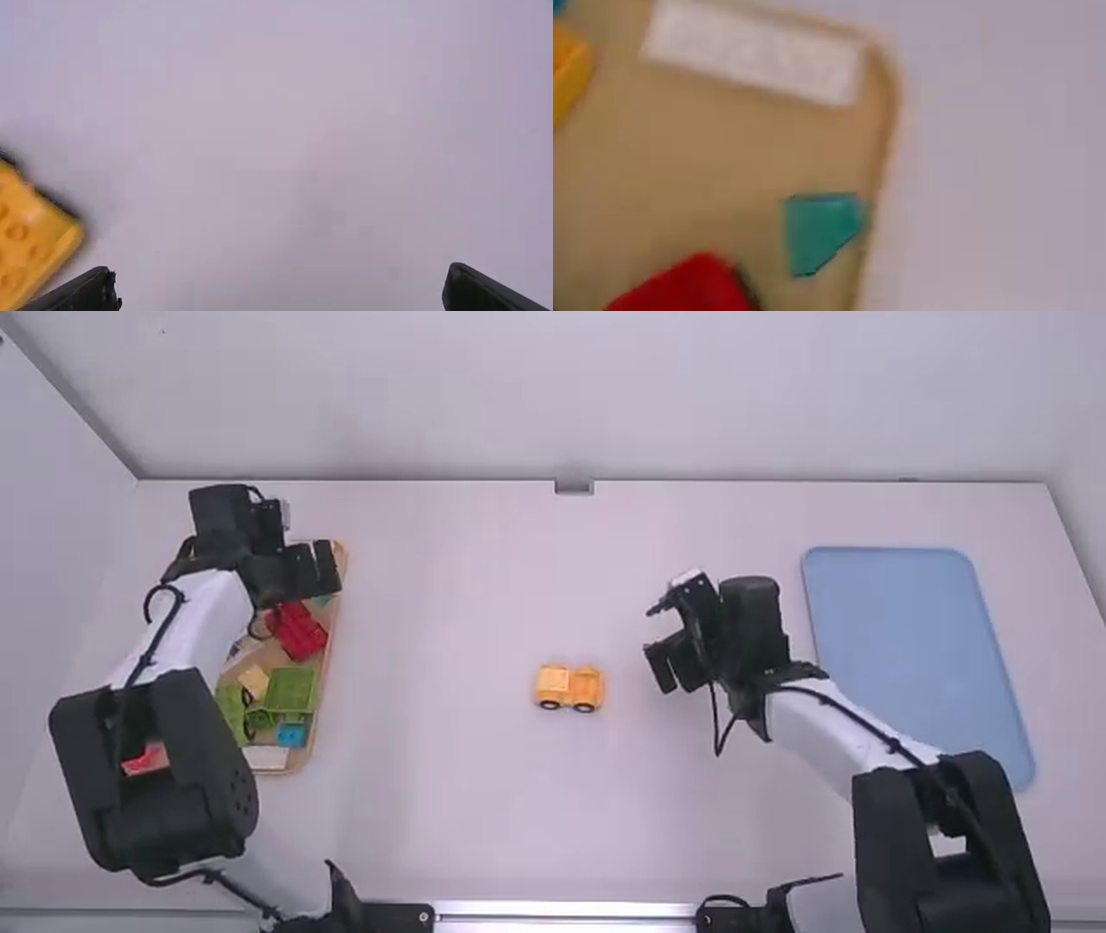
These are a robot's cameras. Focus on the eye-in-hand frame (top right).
Operator: Give me the range from the camera to the white block at (755, 47). (Unit: millimeters)
Robot: 226mm
Operator: What width must the gripper clear to close on the white block at (755, 47)? (Unit: millimeters)
Robot: 31mm
Operator: Along whichever side is longest, how long is the white block at (755, 47)? (Unit: millimeters)
Robot: 100mm
